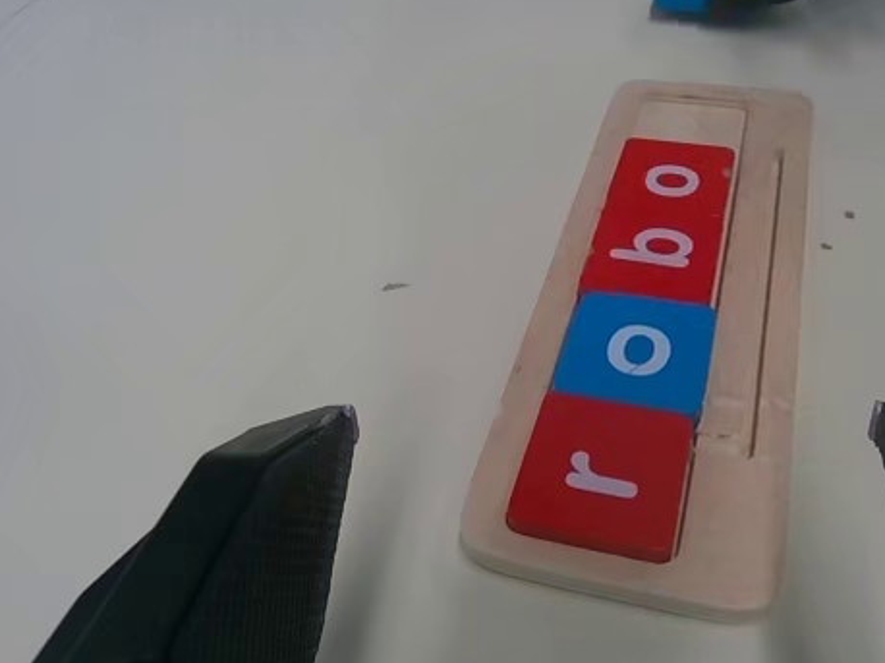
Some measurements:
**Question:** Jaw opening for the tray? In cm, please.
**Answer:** 6.5

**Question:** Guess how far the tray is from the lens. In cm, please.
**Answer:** 18.8

